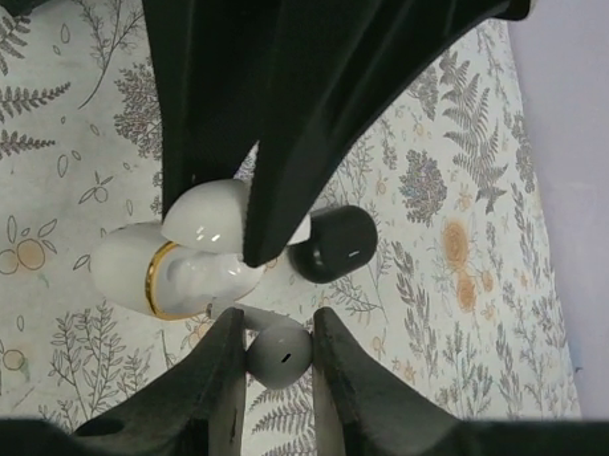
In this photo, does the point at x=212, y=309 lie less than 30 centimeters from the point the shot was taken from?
Yes.

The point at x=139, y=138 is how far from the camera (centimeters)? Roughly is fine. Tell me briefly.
The z-distance from the camera to the point at x=139, y=138 is 27 centimeters.

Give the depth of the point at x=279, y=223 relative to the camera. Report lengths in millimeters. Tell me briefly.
The camera is separated from the point at x=279, y=223 by 138 millimeters.

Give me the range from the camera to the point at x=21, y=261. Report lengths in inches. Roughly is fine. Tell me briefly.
The camera sees the point at x=21, y=261 at a depth of 9 inches.

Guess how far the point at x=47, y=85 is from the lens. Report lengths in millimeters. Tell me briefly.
Relative to the camera, the point at x=47, y=85 sits at a depth of 245 millimeters.

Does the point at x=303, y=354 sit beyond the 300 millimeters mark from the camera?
No.

